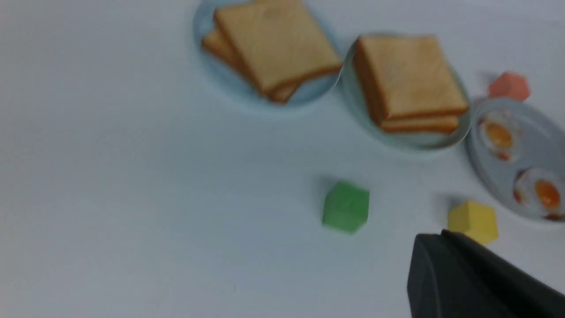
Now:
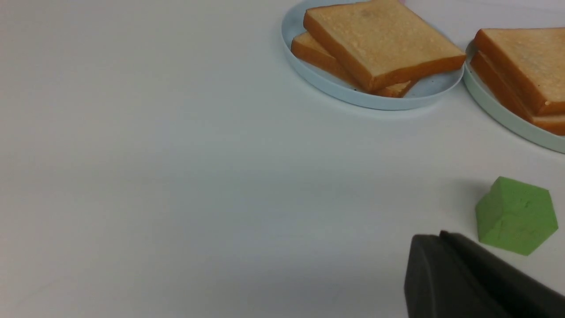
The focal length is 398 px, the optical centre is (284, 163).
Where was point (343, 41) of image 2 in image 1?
[243, 47]
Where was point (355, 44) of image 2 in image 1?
[253, 51]
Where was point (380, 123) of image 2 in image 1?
[269, 120]
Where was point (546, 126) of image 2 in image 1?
[390, 129]
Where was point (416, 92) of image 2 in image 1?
[300, 94]
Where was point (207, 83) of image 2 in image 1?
[124, 77]
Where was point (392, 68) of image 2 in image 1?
[280, 77]
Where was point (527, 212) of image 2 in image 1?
[349, 206]
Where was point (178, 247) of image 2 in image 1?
[102, 230]
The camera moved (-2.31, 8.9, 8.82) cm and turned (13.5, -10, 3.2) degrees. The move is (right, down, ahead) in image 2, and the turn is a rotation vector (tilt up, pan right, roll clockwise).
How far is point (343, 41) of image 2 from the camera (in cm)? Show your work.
In image 1: (243, 47)
Lens distortion: small
Corrected for the turn = (243, 47) rotated by (-13.5, 10, -3.2) degrees = (310, 145)
Shift in y = 145 − 41 = 104 px
Pixels from centre = 145 − 163 = -18 px
Depth = (focal length × move down − pixels from centre × move ahead) ÷ shift = (398 × 8.9 − (-18) × 8.82) ÷ 104 = (3542.2 − (-158.76)) ÷ 104 = 3700.96 ÷ 104 = 35.6 cm
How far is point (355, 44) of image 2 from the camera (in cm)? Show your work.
In image 1: (253, 51)
Lens distortion: small
Corrected for the turn = (253, 51) rotated by (-13.5, 10, -3.2) degrees = (319, 148)
Shift in y = 148 − 44 = 104 px
Pixels from centre = 148 − 163 = -15 px
Depth = (focal length × move down − pixels from centre × move ahead) ÷ shift = (398 × 8.9 − (-15) × 8.82) ÷ 104 = (3542.2 − (-132.3)) ÷ 104 = 3674.5 ÷ 104 = 35.3 cm
